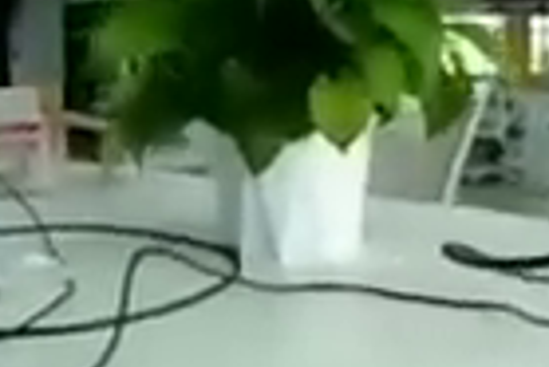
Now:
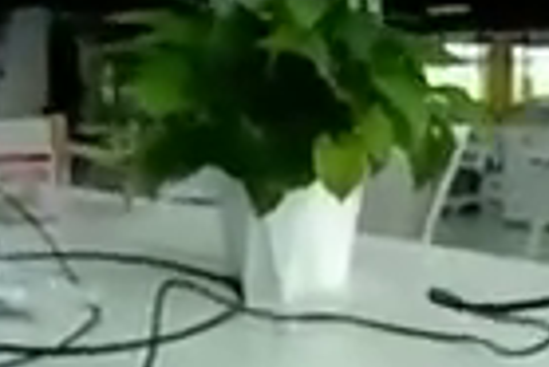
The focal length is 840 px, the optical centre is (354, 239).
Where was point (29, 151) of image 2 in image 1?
[16, 121]
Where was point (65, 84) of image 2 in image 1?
[75, 67]
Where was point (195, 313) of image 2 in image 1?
[180, 286]
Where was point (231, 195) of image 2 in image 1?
[224, 156]
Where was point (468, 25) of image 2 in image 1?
out of view
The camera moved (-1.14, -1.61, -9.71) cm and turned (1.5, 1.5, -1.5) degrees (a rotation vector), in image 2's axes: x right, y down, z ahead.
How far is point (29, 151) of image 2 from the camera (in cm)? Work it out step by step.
In image 1: (16, 121)
Lens distortion: too large to triangulate
Estimated depth ≈ 127.8 cm
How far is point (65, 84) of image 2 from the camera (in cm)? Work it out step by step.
In image 1: (75, 67)
Lens distortion: too large to triangulate
Estimated depth ≈ 545.8 cm
